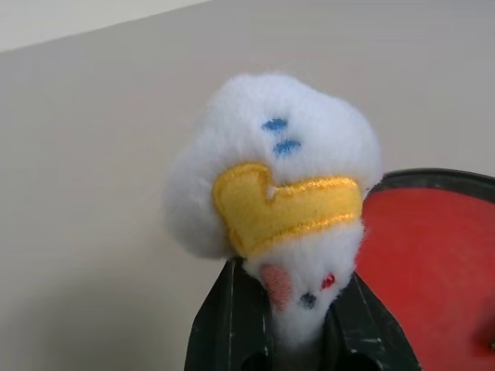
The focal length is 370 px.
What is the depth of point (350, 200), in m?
0.070
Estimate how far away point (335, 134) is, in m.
0.073
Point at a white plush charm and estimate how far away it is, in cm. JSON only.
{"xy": [278, 171], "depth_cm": 6.7}
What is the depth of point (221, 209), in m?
0.073
